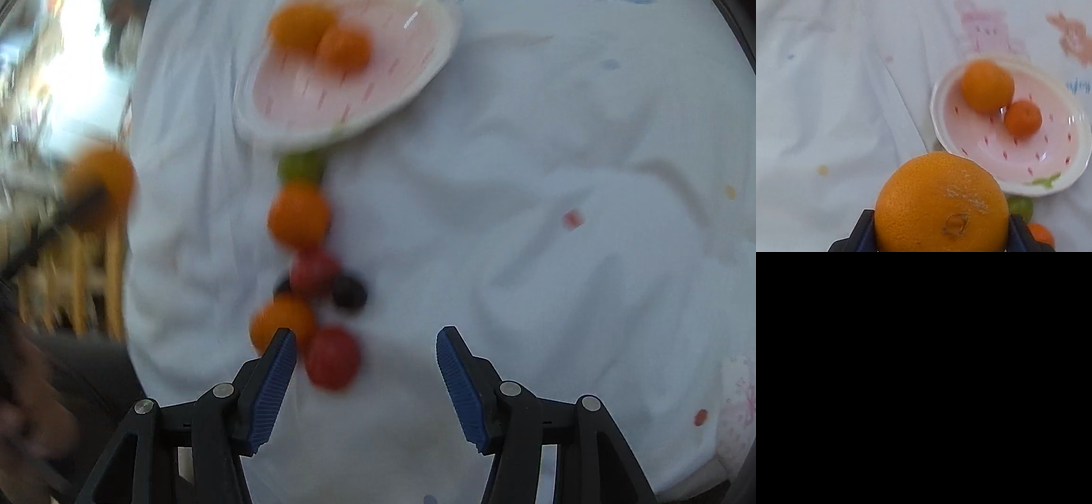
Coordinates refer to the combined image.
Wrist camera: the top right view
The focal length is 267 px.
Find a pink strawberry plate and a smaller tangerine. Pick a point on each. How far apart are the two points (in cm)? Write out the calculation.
Pink strawberry plate: pixel (1066, 149), depth ≈ 30.1 cm
Smaller tangerine: pixel (1022, 119), depth ≈ 28.8 cm
Gap across the image ≈ 7.0 cm
Depth gap = 30.1 - 28.8 = 1.3 cm
Distance = √(gap across the image² + depth gap²) = √(7.0² + 1.3²) = 7.1 cm
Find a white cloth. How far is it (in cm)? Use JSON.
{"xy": [810, 114], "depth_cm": 25.9}
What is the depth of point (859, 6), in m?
0.358
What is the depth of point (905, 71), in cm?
31.9
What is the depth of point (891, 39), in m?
0.340
